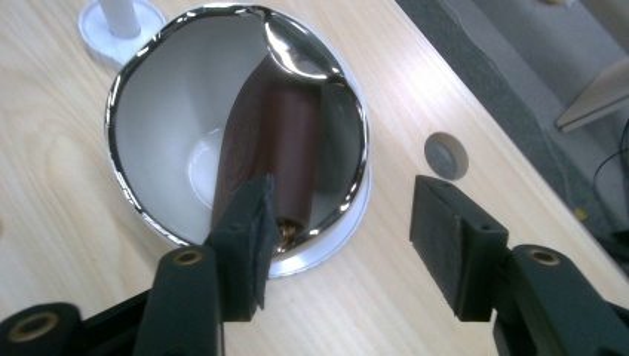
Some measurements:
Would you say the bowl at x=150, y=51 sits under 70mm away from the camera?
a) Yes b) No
b) No
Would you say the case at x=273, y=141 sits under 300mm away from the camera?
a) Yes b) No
a) Yes
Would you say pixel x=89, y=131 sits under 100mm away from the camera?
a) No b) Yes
a) No
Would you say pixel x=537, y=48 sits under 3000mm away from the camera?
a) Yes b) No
a) Yes
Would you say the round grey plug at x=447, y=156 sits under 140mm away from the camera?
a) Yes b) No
b) No
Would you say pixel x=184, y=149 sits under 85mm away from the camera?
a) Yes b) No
b) No
